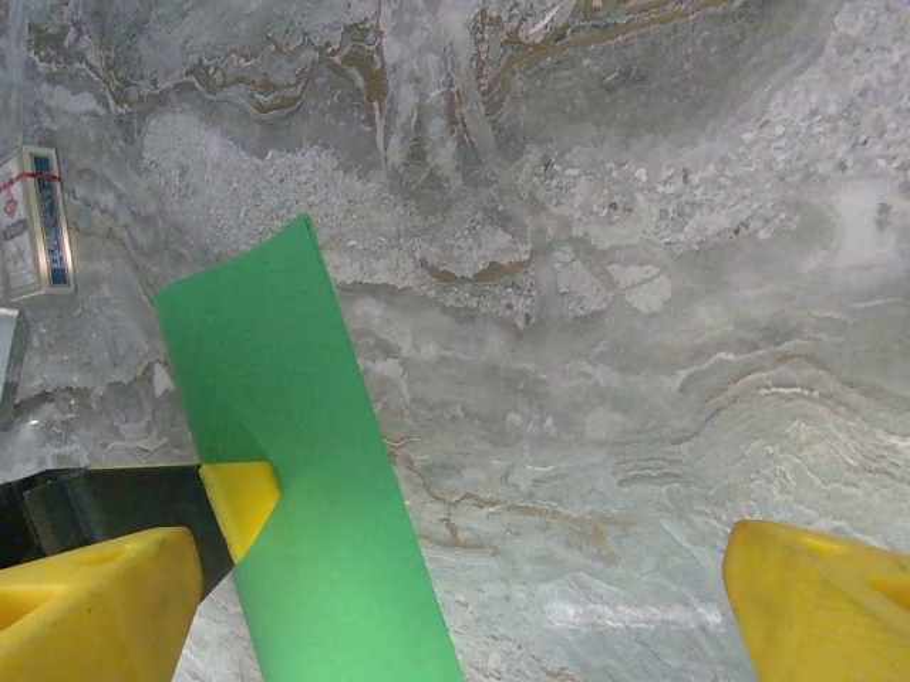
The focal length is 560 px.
fingertip distance (the strip at (306, 483))	6 in
lateral move to align with the white card at (31, 220)	left by 10 in
